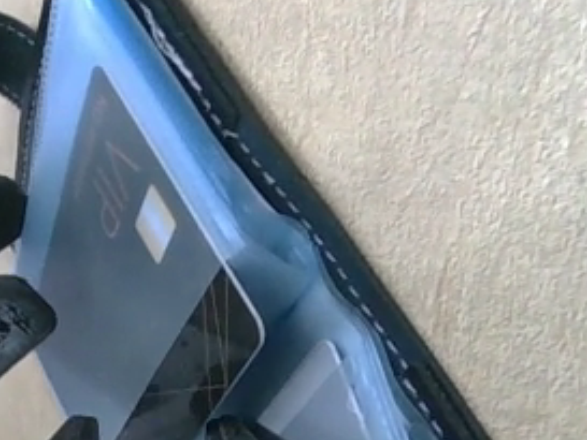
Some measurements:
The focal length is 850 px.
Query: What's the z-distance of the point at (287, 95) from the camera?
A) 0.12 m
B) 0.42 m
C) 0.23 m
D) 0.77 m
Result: A
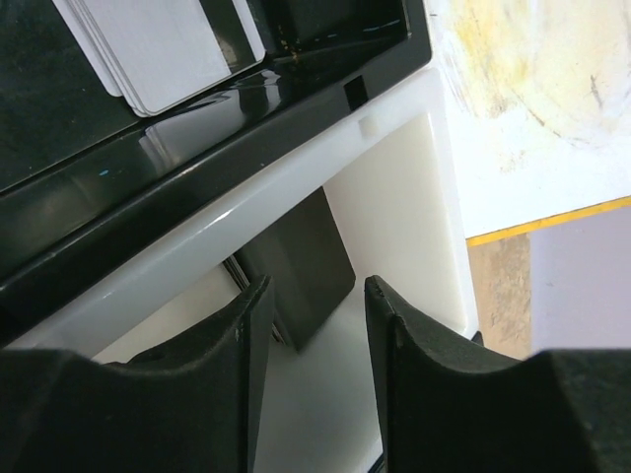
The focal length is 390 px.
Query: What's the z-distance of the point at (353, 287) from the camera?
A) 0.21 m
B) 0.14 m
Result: A
